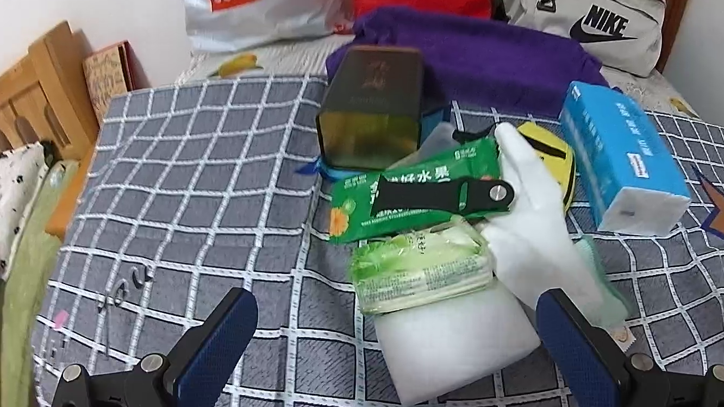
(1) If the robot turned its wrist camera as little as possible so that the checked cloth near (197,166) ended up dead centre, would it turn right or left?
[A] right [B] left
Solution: [B] left
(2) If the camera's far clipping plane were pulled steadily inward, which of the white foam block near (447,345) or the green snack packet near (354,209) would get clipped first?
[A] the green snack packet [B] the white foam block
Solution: [A] the green snack packet
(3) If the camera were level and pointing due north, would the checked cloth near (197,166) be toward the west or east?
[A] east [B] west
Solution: [B] west
